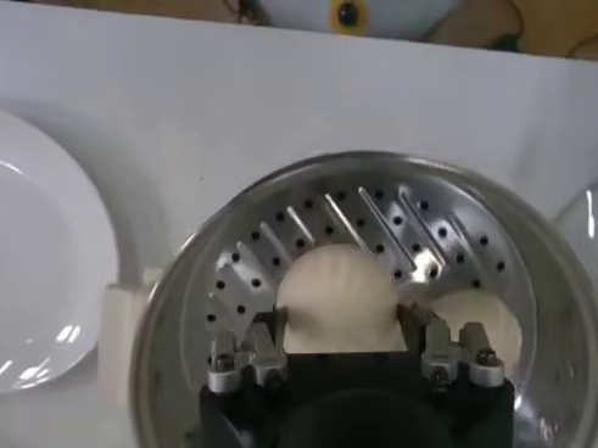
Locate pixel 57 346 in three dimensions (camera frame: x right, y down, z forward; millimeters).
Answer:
(-272, 139, 474)

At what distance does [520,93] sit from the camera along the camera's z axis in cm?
41.2

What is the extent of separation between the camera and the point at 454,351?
160 mm

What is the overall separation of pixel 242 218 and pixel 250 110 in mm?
176

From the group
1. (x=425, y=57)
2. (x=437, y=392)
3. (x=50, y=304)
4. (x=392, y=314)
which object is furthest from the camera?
(x=50, y=304)

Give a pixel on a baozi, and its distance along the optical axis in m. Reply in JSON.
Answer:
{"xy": [342, 294], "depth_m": 0.231}

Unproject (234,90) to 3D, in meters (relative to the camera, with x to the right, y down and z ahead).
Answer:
(-0.066, -0.139, 0.427)

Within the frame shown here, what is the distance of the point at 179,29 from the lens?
418mm

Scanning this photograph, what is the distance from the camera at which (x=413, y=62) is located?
0.413m

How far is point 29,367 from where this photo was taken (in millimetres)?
478

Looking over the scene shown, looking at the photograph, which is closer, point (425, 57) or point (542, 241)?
point (542, 241)

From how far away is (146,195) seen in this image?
452 millimetres

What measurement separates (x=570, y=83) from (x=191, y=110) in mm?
406

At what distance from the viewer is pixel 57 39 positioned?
1.396 feet

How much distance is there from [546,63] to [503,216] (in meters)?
0.243

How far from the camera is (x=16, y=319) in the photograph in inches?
18.81

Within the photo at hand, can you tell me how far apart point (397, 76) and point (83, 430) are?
55.8 centimetres

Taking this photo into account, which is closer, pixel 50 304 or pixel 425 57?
pixel 425 57
